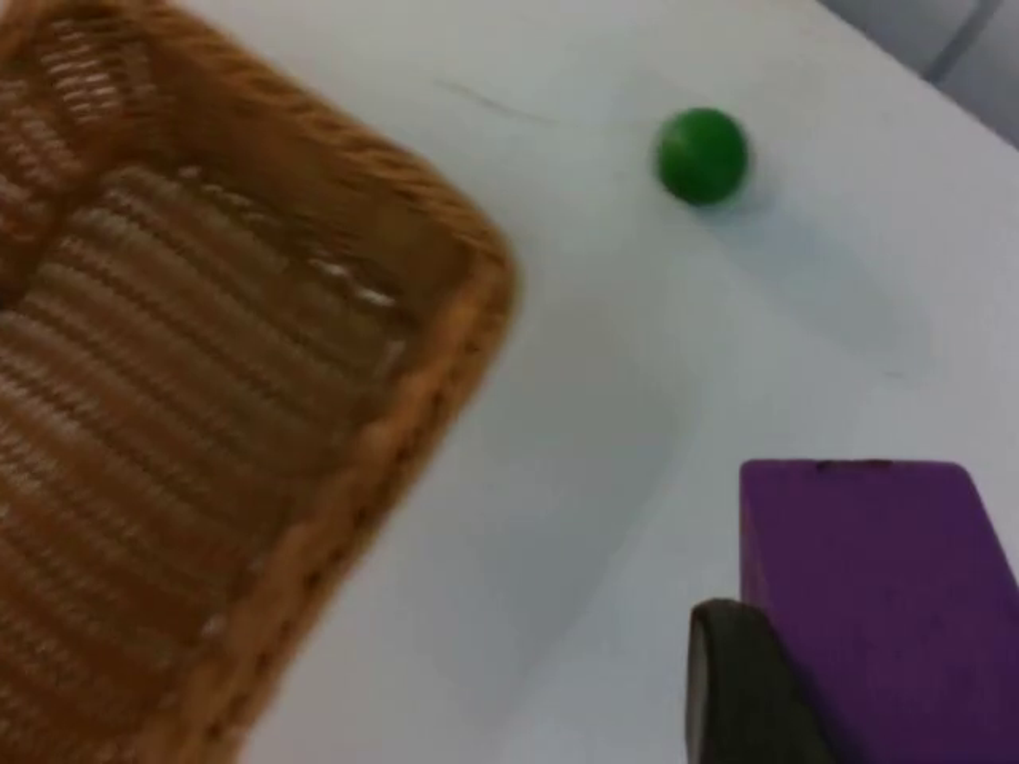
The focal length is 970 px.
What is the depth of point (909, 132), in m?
0.485
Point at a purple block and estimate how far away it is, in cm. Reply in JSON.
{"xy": [876, 605], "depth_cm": 10.9}
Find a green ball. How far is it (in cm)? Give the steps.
Location: (701, 155)
Endpoints: (703, 109), (703, 206)
Apparent span = 206 − 109 = 97 px
Physical span ≈ 4.3 cm
Depth = focal length × physical span / apparent span = 970 × 4.3 / 97 = 43.0 cm
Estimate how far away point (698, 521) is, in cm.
43.1
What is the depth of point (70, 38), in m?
0.385
